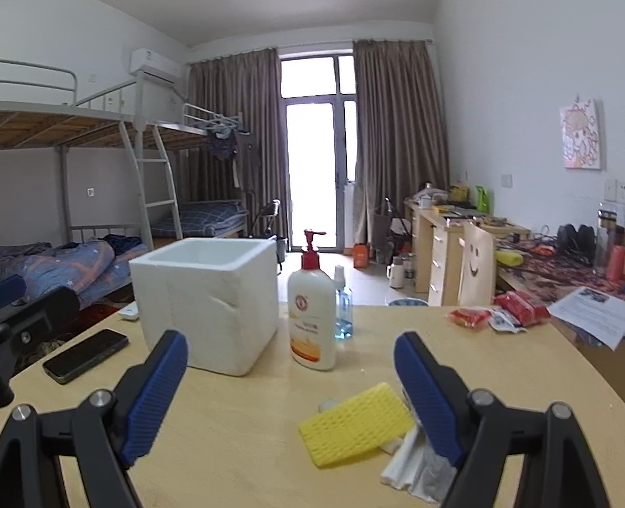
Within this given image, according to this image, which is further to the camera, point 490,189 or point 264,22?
point 264,22

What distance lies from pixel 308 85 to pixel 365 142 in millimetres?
1115

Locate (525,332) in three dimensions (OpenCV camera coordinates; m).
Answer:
(0.407, 0.147, 0.475)

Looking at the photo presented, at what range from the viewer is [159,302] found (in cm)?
39.6

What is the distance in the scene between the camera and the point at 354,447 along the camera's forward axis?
25.9 cm

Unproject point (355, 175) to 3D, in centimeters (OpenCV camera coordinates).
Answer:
(52.8, -95.4, 368.3)

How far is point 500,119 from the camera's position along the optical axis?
70.61 inches

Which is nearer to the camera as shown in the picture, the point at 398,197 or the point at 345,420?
the point at 345,420

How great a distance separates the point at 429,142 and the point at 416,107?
0.461 m

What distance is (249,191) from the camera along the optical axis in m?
3.734

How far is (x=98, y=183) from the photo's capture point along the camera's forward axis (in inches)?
95.36

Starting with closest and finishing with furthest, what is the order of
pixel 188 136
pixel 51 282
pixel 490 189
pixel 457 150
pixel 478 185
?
pixel 51 282
pixel 490 189
pixel 478 185
pixel 188 136
pixel 457 150

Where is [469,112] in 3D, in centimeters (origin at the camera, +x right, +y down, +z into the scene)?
(149.2, -131.1, 243.1)

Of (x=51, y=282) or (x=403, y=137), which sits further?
(x=403, y=137)

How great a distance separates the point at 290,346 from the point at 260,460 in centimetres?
20.3

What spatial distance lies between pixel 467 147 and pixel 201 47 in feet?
12.331

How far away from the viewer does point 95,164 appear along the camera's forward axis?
7.761 feet

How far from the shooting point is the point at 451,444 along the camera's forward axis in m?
0.066

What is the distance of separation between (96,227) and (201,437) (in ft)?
7.790

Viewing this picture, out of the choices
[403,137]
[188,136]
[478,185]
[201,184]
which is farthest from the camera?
[201,184]

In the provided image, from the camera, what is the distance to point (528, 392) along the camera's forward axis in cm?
32.0

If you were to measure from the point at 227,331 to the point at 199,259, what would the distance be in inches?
8.01

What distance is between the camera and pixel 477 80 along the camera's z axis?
6.750ft
